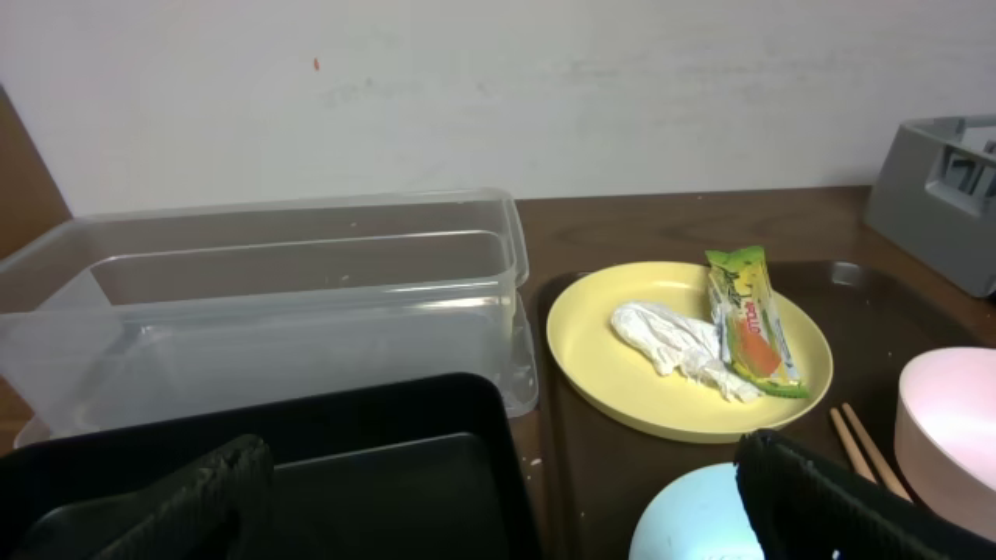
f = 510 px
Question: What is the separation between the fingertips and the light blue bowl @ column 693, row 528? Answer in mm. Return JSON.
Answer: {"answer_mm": 172}

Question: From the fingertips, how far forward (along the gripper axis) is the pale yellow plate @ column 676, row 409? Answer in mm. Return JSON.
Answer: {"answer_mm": 175}

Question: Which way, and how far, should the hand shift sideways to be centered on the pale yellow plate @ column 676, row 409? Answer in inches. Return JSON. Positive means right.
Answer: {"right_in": 4.3}

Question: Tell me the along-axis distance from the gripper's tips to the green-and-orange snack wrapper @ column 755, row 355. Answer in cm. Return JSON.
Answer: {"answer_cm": 20.2}

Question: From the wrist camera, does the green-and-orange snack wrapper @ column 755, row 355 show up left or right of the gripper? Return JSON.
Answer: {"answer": "right"}

